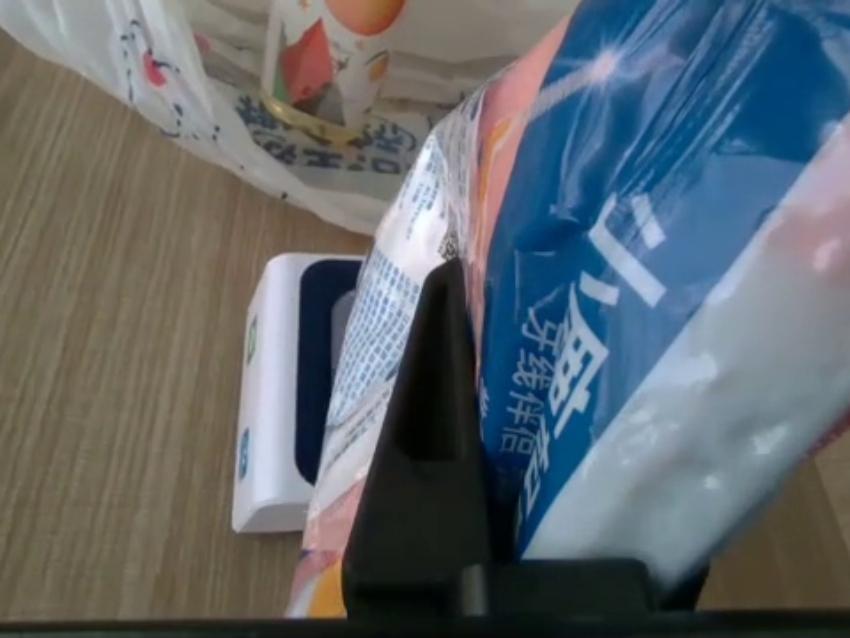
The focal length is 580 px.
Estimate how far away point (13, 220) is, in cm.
24.6
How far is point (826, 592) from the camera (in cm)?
30.8
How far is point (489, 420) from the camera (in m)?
0.075
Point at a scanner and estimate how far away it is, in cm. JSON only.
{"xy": [280, 417], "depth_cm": 18.8}
